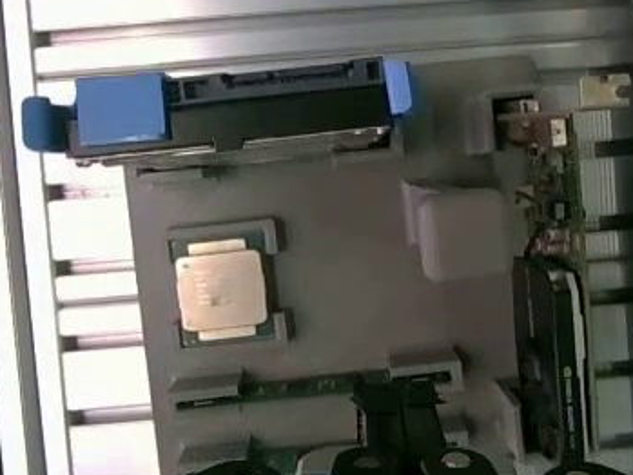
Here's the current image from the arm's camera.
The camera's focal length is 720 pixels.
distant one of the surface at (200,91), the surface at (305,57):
The surface at (305,57).
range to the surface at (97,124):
0.217m.
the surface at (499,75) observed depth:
0.361m.
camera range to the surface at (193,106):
0.220m.
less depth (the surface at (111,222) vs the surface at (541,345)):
The surface at (541,345).
